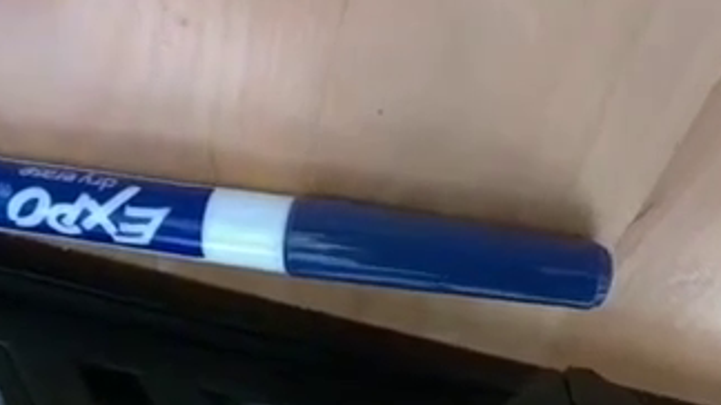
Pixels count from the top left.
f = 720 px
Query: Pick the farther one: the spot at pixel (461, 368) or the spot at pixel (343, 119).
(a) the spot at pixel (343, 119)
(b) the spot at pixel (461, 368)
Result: b
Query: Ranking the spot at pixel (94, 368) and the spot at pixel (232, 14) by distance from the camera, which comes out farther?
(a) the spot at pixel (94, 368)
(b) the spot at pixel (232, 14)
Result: a
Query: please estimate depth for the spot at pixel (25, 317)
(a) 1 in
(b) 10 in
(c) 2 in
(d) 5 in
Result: d
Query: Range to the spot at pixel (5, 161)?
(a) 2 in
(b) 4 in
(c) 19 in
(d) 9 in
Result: b
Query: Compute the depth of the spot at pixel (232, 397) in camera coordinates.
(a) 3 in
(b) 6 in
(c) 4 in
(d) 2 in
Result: c
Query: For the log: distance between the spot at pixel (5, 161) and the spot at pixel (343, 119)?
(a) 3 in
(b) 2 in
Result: b
